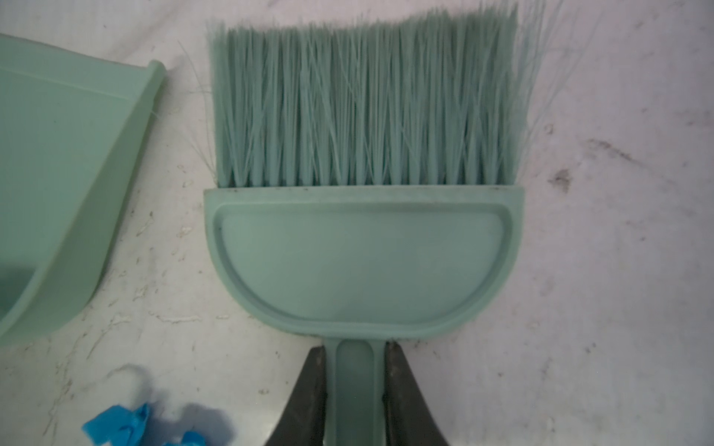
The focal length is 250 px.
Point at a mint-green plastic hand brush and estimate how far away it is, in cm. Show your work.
Location: (363, 255)
Endpoints: (205, 219), (521, 229)
Size in the image = √((521 - 205)² + (229 - 219)²) = 316 px
Actual size ≈ 11.9 cm
Depth = focal length · actual size / size in the image = 250 · 11.9 / 316 = 9.4 cm
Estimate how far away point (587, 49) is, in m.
0.10
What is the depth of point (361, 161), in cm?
9.7
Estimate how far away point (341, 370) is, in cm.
9.1
